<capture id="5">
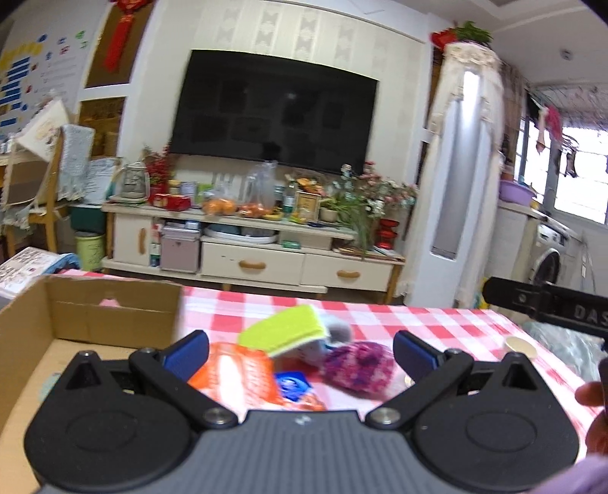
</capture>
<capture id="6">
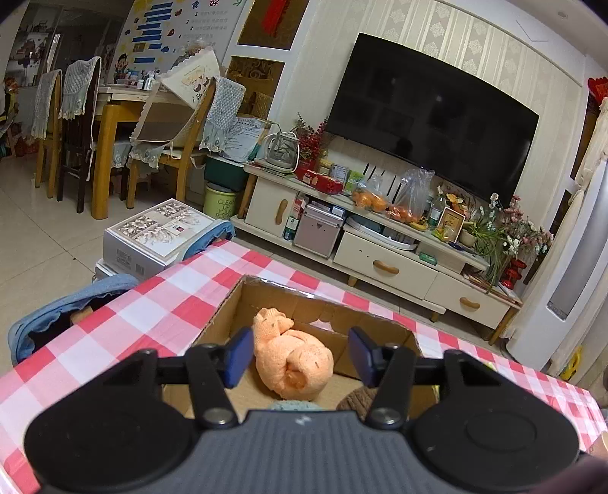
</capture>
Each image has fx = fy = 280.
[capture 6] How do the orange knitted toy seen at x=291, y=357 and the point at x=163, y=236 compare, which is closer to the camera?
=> The orange knitted toy seen at x=291, y=357
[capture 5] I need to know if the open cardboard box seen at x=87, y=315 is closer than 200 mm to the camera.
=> No
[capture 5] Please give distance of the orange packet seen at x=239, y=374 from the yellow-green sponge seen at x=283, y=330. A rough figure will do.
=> About 127 mm
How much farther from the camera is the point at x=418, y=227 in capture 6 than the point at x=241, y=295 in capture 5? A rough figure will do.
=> 753 mm
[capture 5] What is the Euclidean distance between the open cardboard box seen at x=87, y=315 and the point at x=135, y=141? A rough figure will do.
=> About 1520 mm
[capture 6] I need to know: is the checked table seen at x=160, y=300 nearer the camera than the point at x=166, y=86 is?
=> Yes
